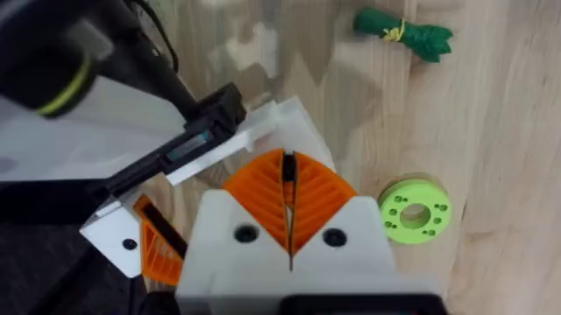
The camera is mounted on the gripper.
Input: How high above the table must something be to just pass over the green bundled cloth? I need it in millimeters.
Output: 23
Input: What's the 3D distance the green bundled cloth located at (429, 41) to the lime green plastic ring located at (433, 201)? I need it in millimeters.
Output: 190
